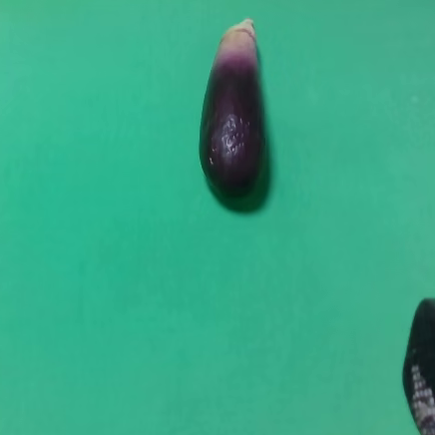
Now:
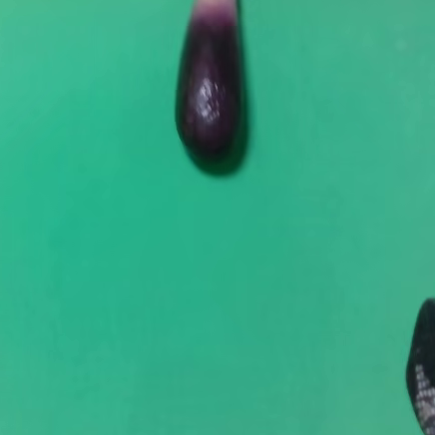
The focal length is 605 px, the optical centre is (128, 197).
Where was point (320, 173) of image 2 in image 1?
[345, 212]
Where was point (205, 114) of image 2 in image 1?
[230, 144]
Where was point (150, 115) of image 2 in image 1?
[173, 154]
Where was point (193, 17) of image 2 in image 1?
[216, 64]
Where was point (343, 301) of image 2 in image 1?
[377, 339]
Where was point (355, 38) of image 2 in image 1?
[372, 93]
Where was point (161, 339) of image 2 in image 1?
[183, 373]
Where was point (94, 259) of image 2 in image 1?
[113, 289]
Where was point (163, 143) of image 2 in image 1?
[185, 180]
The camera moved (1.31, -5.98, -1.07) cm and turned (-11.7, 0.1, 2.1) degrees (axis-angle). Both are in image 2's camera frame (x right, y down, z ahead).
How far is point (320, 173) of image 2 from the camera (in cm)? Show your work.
Match in image 1: (345, 212)
Lens distortion: small
With the camera's turn undone = (345, 212) rotated by (11.7, -0.1, -2.1) degrees = (346, 79)
Parallax in y = 79 - 173 = -94 px
Pixels from centre = 79 - 197 = -118 px
Depth = (focal length * move down - pixels from centre * move ahead) / parallax = (605 * (-5.98) - (-118) * (-1.07)) / (-94) = (-3617.9 - 126.26) / (-94) = -3744.16 / (-94) = 39.8 cm
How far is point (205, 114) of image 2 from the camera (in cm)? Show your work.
Match in image 1: (230, 144)
Lens distortion: small
With the camera's turn undone = (230, 144) rotated by (11.7, -0.1, -2.1) degrees = (229, 12)
Parallax in y = 12 - 114 = -102 px
Pixels from centre = 12 - 197 = -185 px
Depth = (focal length * move down - pixels from centre * move ahead) / parallax = (605 * (-5.98) - (-185) * (-1.07)) / (-102) = (-3617.9 - 197.95) / (-102) = -3815.85 / (-102) = 37.4 cm
